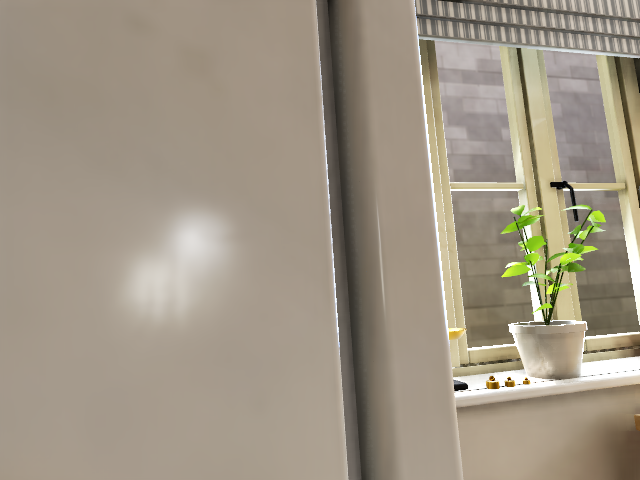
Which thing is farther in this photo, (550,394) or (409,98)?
(550,394)

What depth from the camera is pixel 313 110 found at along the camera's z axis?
0.171 m

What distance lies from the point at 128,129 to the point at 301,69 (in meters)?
0.072

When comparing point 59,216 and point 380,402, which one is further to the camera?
point 380,402

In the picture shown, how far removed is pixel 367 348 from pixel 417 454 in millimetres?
46

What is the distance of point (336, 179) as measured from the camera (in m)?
0.187

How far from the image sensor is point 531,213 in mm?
1327

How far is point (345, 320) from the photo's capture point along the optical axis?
17.8 cm

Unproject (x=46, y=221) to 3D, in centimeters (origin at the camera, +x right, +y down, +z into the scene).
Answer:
(-7.2, -0.5, 11.6)

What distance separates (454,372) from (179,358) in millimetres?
1168

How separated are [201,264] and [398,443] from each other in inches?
4.05

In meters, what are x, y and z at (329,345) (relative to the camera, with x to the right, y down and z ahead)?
(0.003, 0.038, 0.158)

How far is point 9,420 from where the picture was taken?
0.345 ft

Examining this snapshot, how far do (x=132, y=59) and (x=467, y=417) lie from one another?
105.3 cm

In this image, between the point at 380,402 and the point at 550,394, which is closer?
the point at 380,402

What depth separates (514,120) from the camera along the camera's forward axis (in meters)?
1.379

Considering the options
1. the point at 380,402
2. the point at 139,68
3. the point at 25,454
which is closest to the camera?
the point at 25,454

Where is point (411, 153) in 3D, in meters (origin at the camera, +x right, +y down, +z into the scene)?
(0.041, -0.039, 0.198)

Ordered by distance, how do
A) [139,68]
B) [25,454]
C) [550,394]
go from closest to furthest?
[25,454]
[139,68]
[550,394]

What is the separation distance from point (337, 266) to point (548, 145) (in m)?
1.406

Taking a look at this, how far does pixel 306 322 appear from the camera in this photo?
0.154m

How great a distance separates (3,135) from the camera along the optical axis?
113 millimetres

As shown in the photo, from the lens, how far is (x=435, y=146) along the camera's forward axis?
1.269 meters
